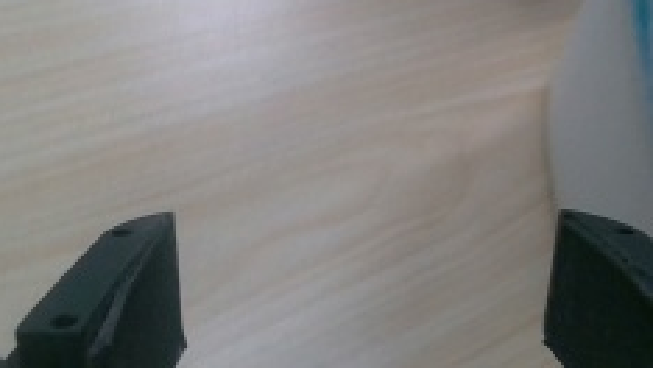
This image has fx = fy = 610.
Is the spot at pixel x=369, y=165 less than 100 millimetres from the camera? No.
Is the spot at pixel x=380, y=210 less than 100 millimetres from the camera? No.
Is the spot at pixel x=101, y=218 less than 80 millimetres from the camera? No.
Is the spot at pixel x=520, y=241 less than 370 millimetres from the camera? Yes.
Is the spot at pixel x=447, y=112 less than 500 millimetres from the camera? Yes.
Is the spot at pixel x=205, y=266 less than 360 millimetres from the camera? Yes.
